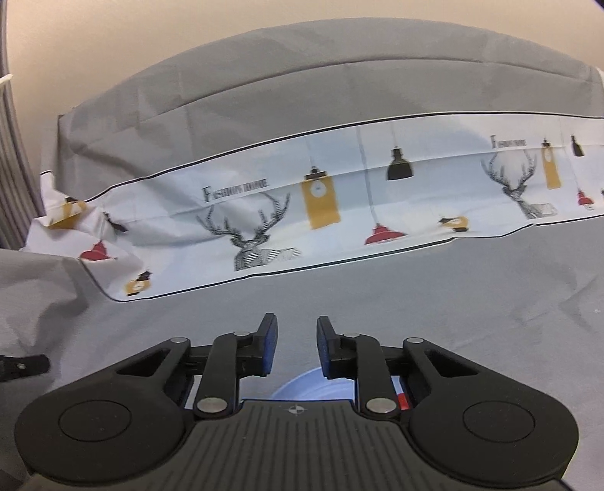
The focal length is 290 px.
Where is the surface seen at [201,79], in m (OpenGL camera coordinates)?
(-0.198, 0.334, -0.481)

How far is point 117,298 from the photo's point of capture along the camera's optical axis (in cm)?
47.7

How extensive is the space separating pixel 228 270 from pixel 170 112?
0.34 m

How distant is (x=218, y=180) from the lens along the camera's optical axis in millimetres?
535

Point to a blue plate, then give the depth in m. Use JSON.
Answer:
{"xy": [316, 385], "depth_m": 0.277}

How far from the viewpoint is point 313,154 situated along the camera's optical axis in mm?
533

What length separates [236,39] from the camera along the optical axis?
460mm

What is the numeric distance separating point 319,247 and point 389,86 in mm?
350

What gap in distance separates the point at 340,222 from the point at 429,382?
1.655 feet

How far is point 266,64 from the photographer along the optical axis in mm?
476

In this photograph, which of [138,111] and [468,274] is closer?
[468,274]

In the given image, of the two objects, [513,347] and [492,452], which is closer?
[492,452]

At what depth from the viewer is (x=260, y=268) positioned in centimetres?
49.1

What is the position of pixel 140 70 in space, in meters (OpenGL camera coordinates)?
(-0.399, 0.442, -0.535)

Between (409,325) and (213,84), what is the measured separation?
54.1 centimetres

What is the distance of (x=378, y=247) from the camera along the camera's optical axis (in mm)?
483

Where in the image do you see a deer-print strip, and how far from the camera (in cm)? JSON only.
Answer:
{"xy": [301, 205], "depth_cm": 56.6}

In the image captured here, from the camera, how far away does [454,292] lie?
36.4cm

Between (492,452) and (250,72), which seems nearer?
(492,452)
